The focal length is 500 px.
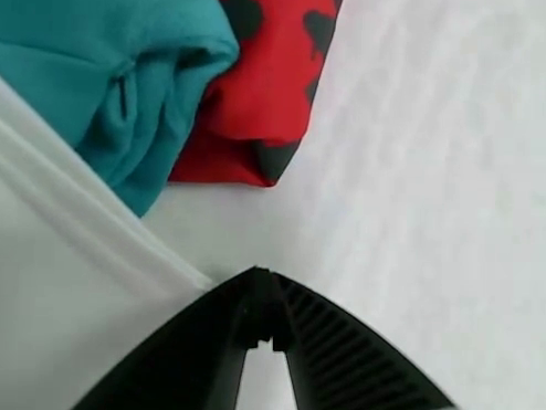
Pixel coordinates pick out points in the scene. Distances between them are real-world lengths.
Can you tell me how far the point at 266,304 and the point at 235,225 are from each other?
0.04m

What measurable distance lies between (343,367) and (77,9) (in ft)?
0.27

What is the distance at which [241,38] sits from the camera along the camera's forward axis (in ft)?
0.36

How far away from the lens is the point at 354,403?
0.277 feet

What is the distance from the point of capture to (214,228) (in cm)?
14.4

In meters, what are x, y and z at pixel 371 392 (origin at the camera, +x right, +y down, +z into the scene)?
(0.017, 0.032, 0.087)

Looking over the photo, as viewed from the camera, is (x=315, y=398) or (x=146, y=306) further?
(x=146, y=306)

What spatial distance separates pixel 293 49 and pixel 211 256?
0.06 m

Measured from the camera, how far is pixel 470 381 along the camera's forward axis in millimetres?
166

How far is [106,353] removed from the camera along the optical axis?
0.14m

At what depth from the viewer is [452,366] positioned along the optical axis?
0.17 m

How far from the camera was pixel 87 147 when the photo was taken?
0.11 m

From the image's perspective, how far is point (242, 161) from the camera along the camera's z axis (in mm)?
131

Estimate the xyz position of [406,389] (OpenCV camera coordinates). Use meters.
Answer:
(0.023, 0.032, 0.087)

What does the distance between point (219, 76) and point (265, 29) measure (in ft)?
0.05

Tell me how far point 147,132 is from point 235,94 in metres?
0.02

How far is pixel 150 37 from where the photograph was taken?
0.317 ft

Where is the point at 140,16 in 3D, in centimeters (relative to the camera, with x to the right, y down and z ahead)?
(-2.5, -3.5, 9.5)
